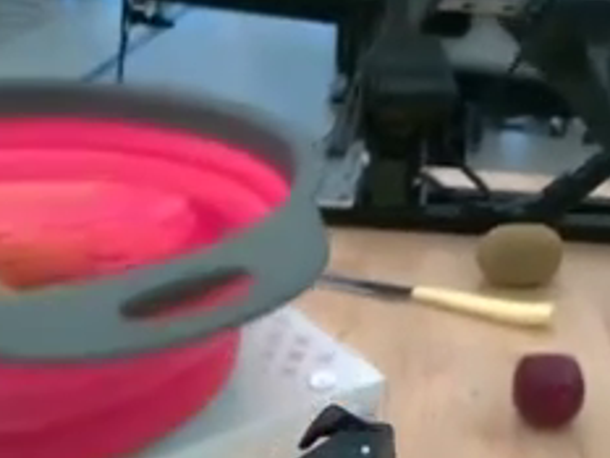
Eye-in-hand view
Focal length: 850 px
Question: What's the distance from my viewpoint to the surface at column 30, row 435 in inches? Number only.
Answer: 9.5

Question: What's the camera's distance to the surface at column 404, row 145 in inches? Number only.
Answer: 31.0

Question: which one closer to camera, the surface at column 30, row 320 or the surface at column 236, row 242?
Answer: surface at column 30, row 320

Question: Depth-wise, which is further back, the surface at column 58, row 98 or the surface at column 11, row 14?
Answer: surface at column 11, row 14

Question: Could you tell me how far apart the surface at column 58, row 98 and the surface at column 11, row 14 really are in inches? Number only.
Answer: 202.7

